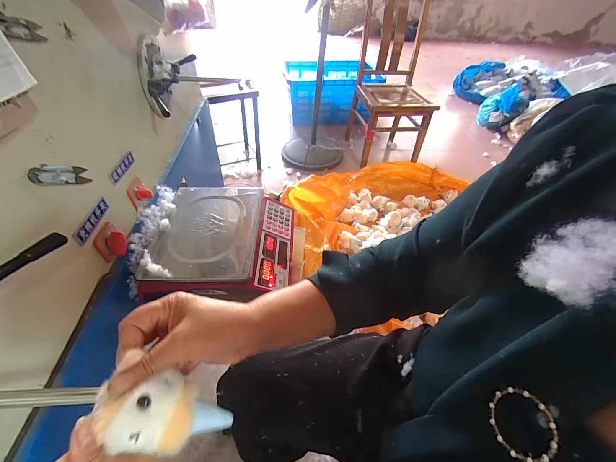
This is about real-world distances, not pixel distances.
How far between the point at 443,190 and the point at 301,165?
88.3 cm

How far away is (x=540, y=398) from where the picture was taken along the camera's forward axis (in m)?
0.157

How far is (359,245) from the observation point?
1.250 m

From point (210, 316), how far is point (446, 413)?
201 mm

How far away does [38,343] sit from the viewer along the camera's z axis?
0.387 meters

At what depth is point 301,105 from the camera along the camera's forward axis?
6.723 feet

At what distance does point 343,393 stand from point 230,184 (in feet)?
4.557

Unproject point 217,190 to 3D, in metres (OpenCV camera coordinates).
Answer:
(-0.236, -0.104, 0.723)

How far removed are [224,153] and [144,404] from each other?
5.850 feet

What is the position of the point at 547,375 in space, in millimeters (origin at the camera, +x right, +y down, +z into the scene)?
(133, 80, 154)

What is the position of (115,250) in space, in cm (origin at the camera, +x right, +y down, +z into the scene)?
(-37.3, 3.8, 53.5)

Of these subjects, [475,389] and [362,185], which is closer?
[475,389]

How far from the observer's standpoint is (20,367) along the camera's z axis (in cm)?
35.3

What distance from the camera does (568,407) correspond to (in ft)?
0.476

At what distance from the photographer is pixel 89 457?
0.193 m

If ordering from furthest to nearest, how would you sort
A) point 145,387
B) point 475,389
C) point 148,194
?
point 148,194
point 145,387
point 475,389

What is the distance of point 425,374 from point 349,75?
2.715 metres

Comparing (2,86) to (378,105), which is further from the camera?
(378,105)

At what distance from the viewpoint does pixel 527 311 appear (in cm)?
17.8

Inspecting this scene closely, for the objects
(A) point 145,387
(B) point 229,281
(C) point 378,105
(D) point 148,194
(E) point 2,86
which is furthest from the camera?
(C) point 378,105

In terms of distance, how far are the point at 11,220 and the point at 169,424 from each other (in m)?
0.343

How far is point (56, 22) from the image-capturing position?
0.414m

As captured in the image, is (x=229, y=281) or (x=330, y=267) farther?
(x=229, y=281)
